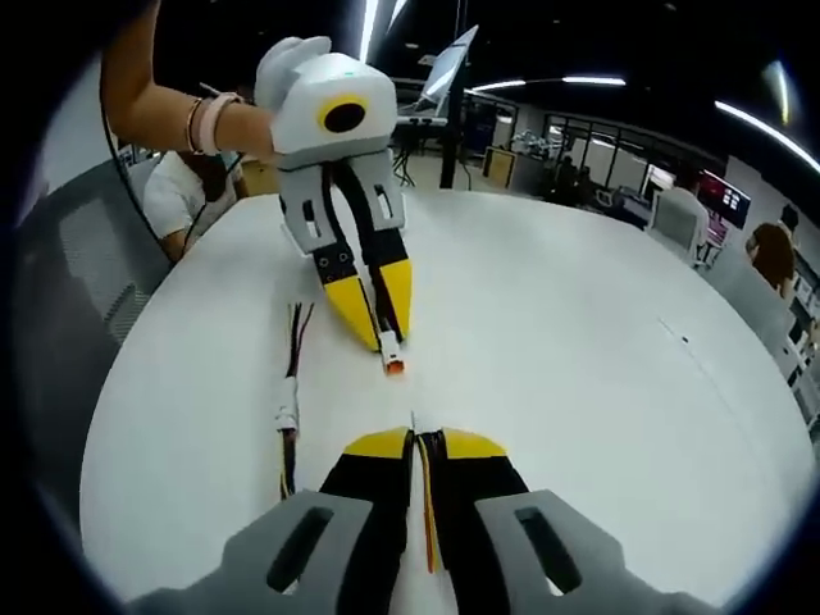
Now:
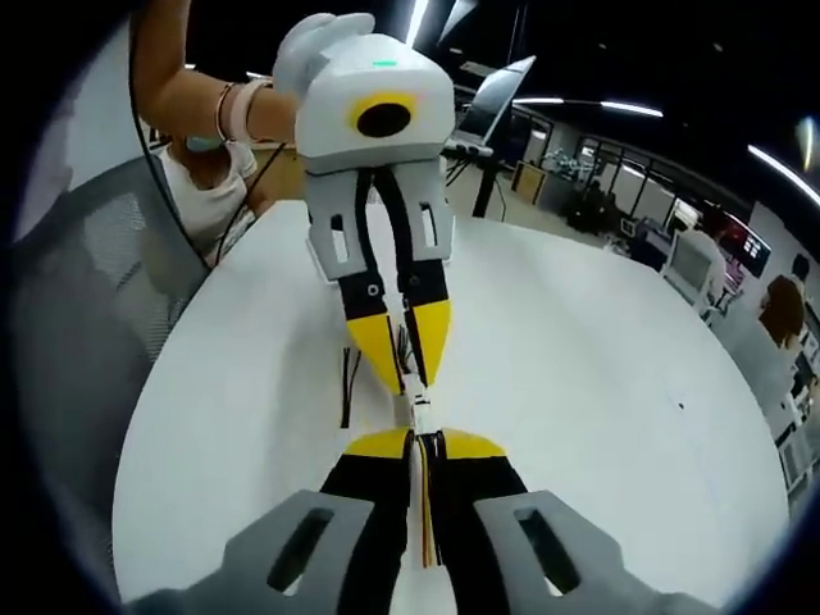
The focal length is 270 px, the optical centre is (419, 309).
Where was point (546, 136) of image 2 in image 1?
[512, 120]
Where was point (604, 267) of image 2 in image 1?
[579, 222]
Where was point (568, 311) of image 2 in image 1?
[542, 256]
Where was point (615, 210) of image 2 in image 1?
[589, 183]
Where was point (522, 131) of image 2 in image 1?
[487, 117]
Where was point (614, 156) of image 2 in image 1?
[582, 131]
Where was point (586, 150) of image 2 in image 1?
[553, 128]
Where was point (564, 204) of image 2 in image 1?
[537, 184]
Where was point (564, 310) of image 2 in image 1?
[538, 255]
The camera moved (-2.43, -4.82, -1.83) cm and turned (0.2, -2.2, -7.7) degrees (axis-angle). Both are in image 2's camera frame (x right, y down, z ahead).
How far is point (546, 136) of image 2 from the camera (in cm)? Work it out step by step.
Match in image 1: (512, 120)
Lens distortion: too large to triangulate
Depth ≈ 414.8 cm
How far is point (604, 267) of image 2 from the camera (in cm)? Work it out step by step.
Match in image 1: (579, 222)
Lens distortion: too large to triangulate
Depth ≈ 53.1 cm
